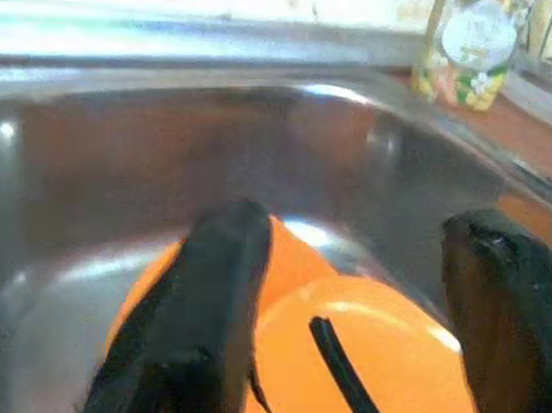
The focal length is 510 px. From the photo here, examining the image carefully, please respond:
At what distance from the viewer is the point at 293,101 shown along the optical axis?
0.40 m

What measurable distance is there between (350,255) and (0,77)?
30.5cm

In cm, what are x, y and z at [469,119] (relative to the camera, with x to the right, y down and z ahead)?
(16.8, -7.5, 42.9)

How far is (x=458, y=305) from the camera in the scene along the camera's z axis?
9.0cm

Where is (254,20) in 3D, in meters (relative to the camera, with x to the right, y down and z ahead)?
(-0.019, -0.166, 0.450)

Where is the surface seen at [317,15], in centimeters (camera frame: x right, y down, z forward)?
(4.0, -18.3, 47.6)

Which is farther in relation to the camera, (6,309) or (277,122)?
(277,122)

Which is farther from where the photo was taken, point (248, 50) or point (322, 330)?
point (248, 50)

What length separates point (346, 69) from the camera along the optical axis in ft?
1.49

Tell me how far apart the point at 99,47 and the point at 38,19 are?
46mm

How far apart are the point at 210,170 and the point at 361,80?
0.15 metres

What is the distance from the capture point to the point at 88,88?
0.34 m

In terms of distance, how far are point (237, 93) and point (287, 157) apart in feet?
0.24

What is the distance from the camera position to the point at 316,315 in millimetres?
373

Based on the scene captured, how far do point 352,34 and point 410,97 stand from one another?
0.10m

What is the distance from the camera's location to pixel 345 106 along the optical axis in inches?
16.23

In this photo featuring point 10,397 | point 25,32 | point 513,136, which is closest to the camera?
point 10,397

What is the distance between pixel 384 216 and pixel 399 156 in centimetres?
5.7

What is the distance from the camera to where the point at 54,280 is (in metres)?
0.36

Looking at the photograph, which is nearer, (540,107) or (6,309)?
(6,309)

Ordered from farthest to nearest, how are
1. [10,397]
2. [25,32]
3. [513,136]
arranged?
[513,136]
[25,32]
[10,397]

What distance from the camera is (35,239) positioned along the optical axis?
34.0 centimetres

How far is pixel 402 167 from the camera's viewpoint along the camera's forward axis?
16.31 inches
